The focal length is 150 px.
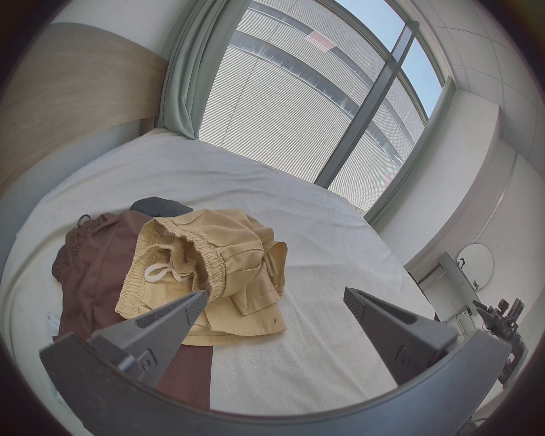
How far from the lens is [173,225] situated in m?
0.23

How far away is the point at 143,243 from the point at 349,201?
1.97m

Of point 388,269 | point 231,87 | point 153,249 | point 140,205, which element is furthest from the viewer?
point 231,87

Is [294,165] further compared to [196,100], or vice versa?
[294,165]

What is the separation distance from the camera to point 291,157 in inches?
53.02

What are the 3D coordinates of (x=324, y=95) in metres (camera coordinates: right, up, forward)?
(0.465, 1.088, 1.023)

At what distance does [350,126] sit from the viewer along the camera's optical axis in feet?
4.07

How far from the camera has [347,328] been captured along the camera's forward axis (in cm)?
31.5

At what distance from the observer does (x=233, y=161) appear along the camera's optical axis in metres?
0.88

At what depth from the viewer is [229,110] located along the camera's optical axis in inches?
37.06

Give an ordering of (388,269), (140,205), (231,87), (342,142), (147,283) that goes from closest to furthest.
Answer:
(147,283), (140,205), (388,269), (231,87), (342,142)

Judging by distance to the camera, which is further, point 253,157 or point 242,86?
point 253,157

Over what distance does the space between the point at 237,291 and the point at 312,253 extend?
0.32 metres

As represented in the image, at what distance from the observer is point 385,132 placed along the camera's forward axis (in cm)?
124.1

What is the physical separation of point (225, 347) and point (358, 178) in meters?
1.89

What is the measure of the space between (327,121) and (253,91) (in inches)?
28.50

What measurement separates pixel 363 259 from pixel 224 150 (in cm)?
111.7

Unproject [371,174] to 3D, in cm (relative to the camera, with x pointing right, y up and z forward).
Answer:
(121.7, 53.1, 155.4)

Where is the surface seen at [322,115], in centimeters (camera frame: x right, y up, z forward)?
(46.6, 94.5, 114.7)

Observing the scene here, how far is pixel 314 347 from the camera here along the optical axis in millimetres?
248

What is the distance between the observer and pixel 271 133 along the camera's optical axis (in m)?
1.16

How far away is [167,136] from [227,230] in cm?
88.3

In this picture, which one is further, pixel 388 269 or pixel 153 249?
pixel 388 269
